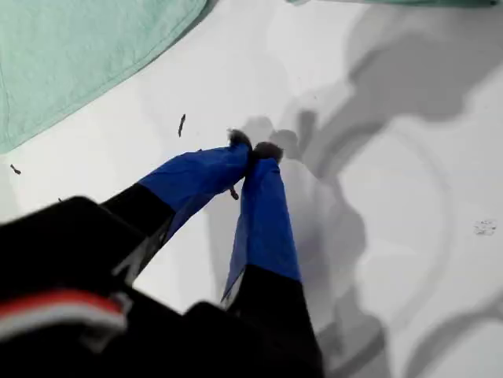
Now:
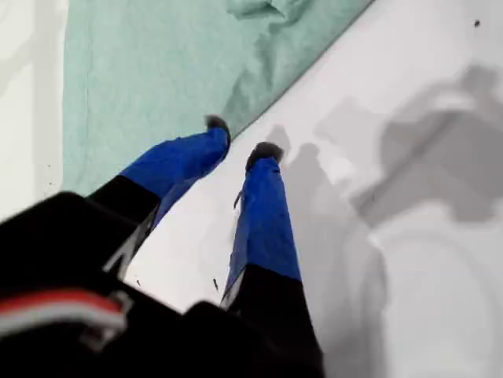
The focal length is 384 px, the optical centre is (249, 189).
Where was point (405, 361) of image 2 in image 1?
[363, 252]
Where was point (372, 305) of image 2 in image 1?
[326, 203]
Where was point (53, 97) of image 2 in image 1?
out of view
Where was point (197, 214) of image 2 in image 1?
[139, 143]
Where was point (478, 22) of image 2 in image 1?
out of view
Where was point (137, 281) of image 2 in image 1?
hidden
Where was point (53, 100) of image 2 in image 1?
out of view
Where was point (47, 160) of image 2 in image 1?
out of view
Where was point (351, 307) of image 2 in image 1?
[306, 210]
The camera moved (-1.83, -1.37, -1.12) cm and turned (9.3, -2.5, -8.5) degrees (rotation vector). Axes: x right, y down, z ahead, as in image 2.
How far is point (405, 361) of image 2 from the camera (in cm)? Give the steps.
In image 1: (363, 252)
Lens distortion: small
Without the rotation = (363, 252) rotated by (-9.3, 2.5, 8.5) degrees = (371, 338)
Disparity in x = 371 - 405 = -34 px
Pixels from centre = 371 - 249 = 122 px
Depth = (focal length * move right - pixels from centre * move ahead) / disparity = (384 * (-1.83) - 122 * (-1.12)) / (-34) = (-702.72 - (-136.64)) / (-34) = -566.08 / (-34) = 16.6 cm
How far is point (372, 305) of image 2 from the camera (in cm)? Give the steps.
In image 1: (326, 203)
Lens distortion: small
Without the rotation = (326, 203) rotated by (-9.3, 2.5, 8.5) degrees = (338, 280)
Disparity in x = 338 - 372 = -34 px
Pixels from centre = 338 - 249 = 89 px
Depth = (focal length * move right - pixels from centre * move ahead) / disparity = (384 * (-1.83) - 89 * (-1.12)) / (-34) = (-702.72 - (-99.68)) / (-34) = -603.04 / (-34) = 17.7 cm
